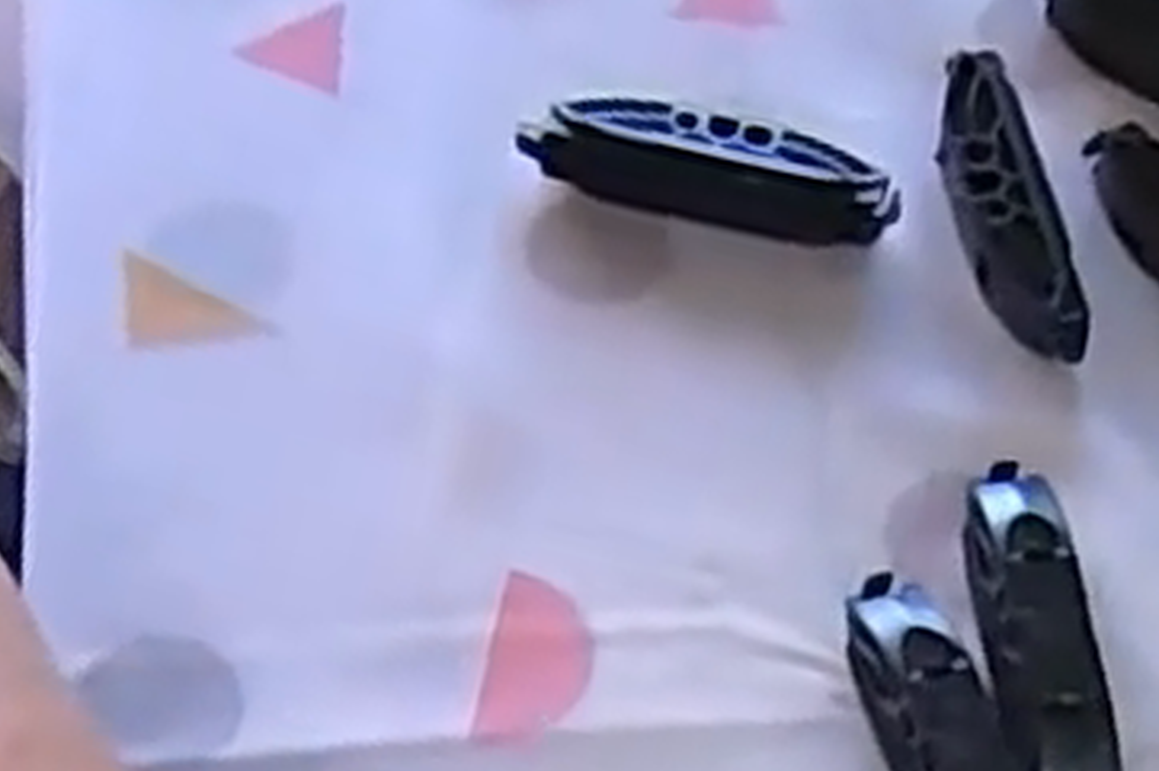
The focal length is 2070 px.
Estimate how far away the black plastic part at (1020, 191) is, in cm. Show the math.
Opposite edges: (957, 52), (1063, 367)
Physical size ≈ 7.4 cm
Size in the image = √((1063 - 957)² + (367 - 52)²) = 332 px
Depth = focal length · physical size / size in the image = 2070 · 7.4 / 332 = 46.1 cm
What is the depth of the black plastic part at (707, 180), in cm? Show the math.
Opposite edges: (517, 135), (899, 212)
Physical size ≈ 8.6 cm
Size in the image = √((899 - 517)² + (212 - 135)²) = 390 px
Depth = focal length · physical size / size in the image = 2070 · 8.6 / 390 = 45.6 cm
